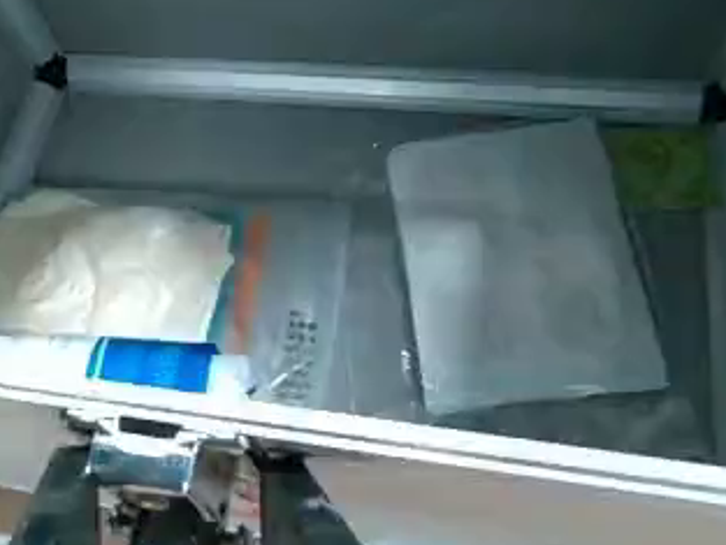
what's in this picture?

a grey bin or drawer with a pale metal-looking frame, holding some flat packets, a crumpled cream-coloured sheet or bag and a blue-and-white tube, with part of a gripper showing at the bottom.

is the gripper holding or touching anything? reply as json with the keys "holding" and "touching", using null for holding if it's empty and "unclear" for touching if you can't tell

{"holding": null, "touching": "unclear"}

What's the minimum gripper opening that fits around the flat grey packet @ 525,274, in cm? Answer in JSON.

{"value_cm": 6.5}

